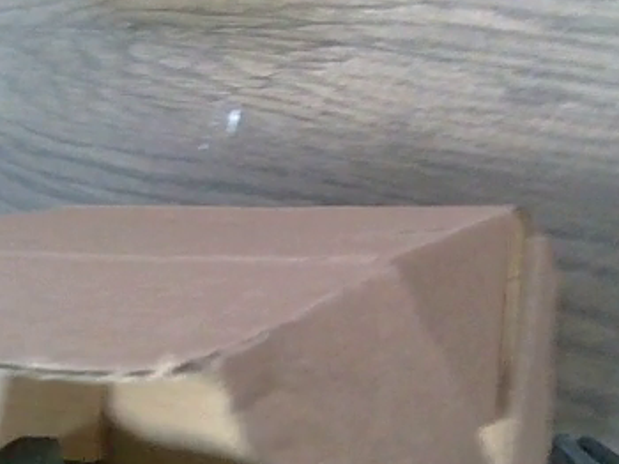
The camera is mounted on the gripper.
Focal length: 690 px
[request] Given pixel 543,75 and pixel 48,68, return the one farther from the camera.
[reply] pixel 48,68
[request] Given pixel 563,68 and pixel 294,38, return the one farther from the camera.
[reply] pixel 294,38
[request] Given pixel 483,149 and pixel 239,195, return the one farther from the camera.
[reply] pixel 239,195
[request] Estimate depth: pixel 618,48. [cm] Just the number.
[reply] 23.5
